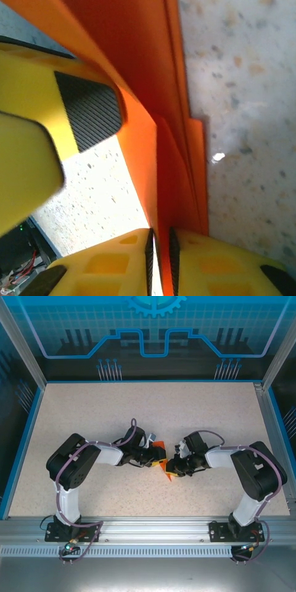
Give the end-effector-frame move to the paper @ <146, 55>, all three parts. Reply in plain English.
The hand-frame displacement from the fingertips to the paper @ <146, 55> is 5 mm left, 66 mm up and 2 mm forward.

